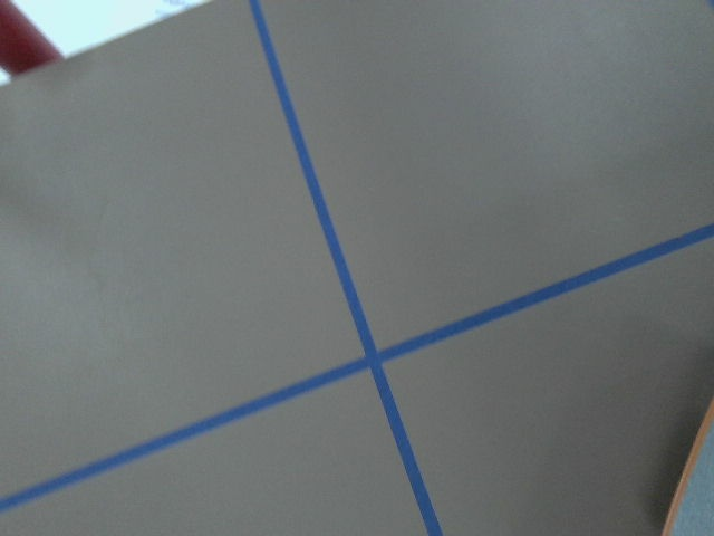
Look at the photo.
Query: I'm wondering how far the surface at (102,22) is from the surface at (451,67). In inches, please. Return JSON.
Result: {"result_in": 23.2}
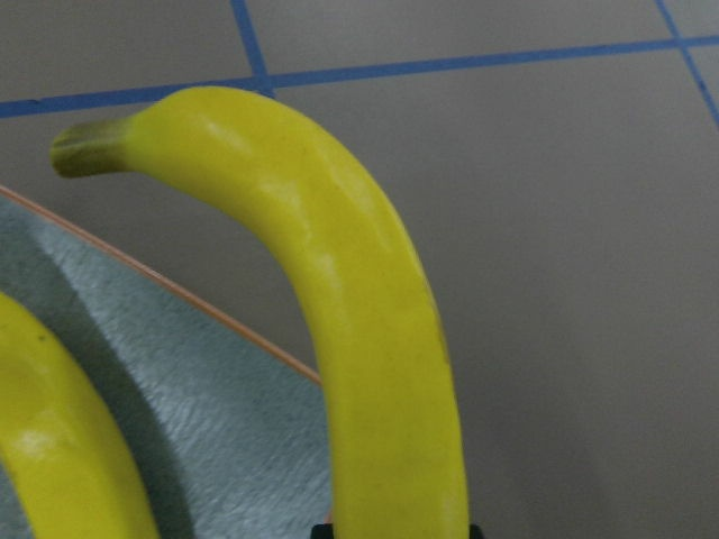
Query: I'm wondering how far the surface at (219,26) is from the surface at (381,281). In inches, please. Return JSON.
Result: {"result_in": 11.4}
